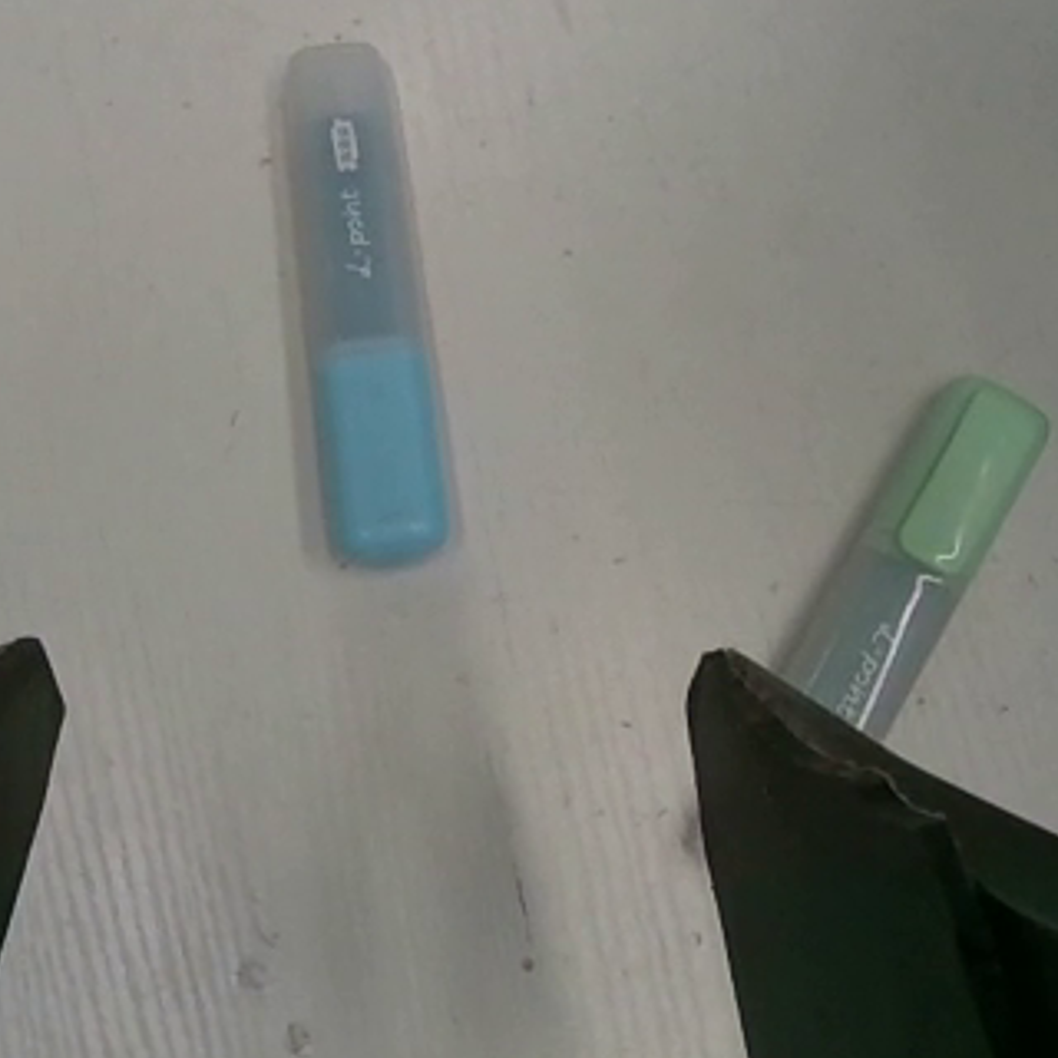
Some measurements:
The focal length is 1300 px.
Q1. What's the blue highlighter at 352,219's width?
A1. The real-world width of the blue highlighter at 352,219 is close to 1.0 inches.

Q2. What's the as-the-crow-flies distance from the blue highlighter at 352,219 to the light green highlighter at 874,626?
A2. A straight line from the blue highlighter at 352,219 to the light green highlighter at 874,626 would be 5.4 inches long.

